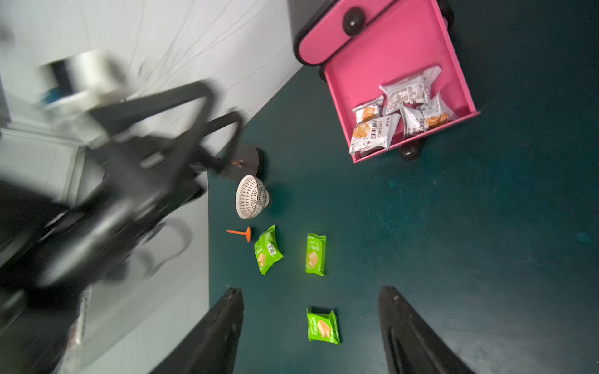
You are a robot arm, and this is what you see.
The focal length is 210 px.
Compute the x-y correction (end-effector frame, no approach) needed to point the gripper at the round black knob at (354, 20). Right 65 mm / up 144 mm
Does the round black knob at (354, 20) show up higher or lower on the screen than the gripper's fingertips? Higher
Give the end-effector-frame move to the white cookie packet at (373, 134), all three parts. Right 105 mm / up 7 mm / forward 256 mm
